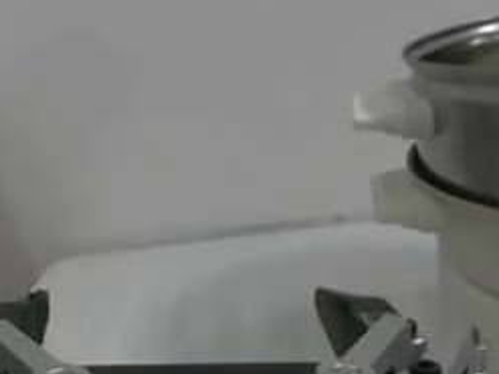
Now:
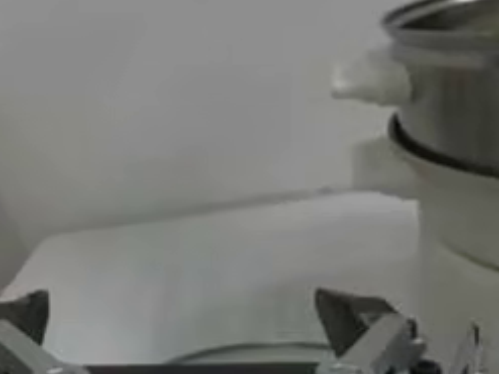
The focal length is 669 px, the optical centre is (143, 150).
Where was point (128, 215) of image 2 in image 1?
[138, 239]
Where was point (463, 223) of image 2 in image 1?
[485, 259]
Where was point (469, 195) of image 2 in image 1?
[492, 230]
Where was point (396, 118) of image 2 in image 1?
[416, 150]
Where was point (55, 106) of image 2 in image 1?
[67, 128]
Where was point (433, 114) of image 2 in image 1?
[456, 148]
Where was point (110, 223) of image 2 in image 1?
[120, 247]
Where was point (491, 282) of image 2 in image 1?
out of view
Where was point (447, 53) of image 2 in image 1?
[471, 88]
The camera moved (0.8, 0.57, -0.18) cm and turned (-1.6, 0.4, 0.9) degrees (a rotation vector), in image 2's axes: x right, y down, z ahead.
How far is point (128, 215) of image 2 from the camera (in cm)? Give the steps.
In image 1: (138, 239)
Lens distortion: small
Without the rotation = (138, 239) rotated by (1.6, -0.4, -0.9) degrees = (135, 220)
Disparity in x = 135 - 128 = 7 px, too small to triangulate
Depth ≈ 82.0 cm
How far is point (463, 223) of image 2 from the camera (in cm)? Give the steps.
In image 1: (485, 259)
Lens distortion: small
Without the rotation = (485, 259) rotated by (1.6, -0.4, -0.9) degrees = (479, 234)
Disparity in x = 479 - 463 = 16 px
Pixels from centre = 479 - 143 = 336 px
Depth = (focal length · move right - pixels from centre · move ahead) / disparity = (669 · 0.8 - 336 · (-0.18)) / 16 = (535.2 - (-60.48)) / 16 = 595.68 / 16 = 37.2 cm
